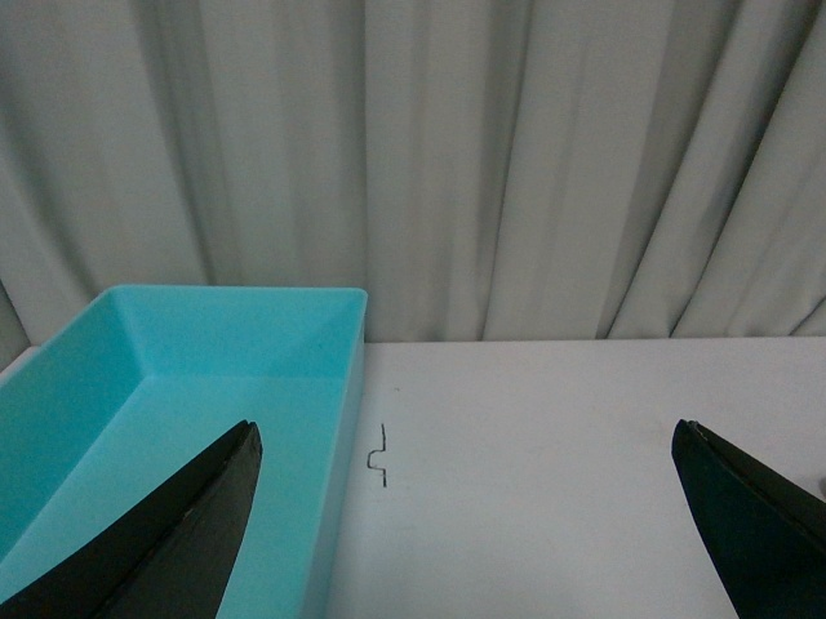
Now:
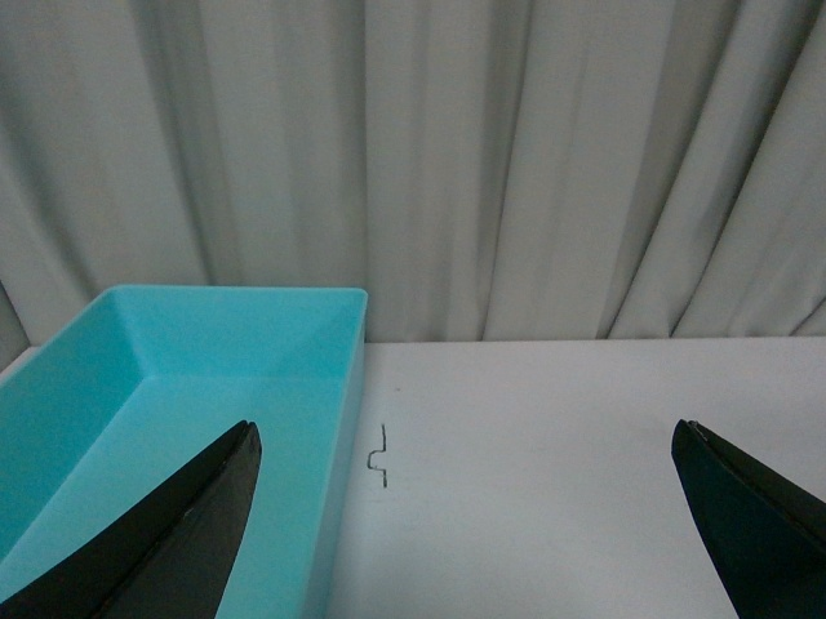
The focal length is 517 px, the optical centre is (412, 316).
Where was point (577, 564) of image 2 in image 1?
[577, 563]
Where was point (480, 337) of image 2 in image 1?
[480, 337]
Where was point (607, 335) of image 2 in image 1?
[606, 335]
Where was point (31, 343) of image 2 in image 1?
[31, 343]
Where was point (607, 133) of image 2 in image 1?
[606, 133]
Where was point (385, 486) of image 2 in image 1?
[384, 486]
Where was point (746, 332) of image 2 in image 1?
[746, 332]
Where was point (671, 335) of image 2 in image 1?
[671, 335]
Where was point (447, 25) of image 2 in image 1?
[446, 25]
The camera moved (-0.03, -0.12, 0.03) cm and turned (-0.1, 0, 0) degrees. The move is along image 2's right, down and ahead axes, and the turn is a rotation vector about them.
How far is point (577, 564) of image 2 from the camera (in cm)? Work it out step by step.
Match in image 1: (577, 563)
Lens distortion: small
Without the rotation = (577, 563) rotated by (0.1, 0, 0) degrees = (577, 562)
Disparity in y = 562 - 564 = -2 px, too small to triangulate
Depth ≈ 35.2 cm
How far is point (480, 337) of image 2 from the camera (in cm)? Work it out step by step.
Match in image 1: (480, 337)
Lens distortion: small
Without the rotation = (480, 337) rotated by (0.1, 0, 0) degrees = (480, 336)
Disparity in y = 336 - 337 = -1 px, too small to triangulate
Depth ≈ 58.1 cm
